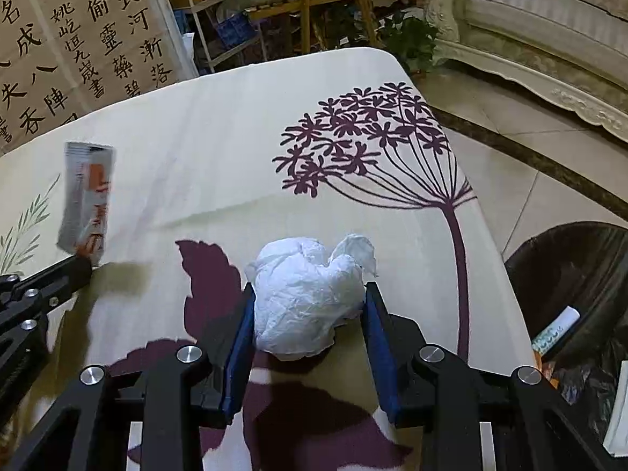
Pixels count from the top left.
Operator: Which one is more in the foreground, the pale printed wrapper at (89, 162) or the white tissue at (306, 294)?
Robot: the white tissue
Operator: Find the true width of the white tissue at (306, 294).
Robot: approx. 1.4 inches
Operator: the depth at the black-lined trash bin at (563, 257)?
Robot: approx. 9.0 inches
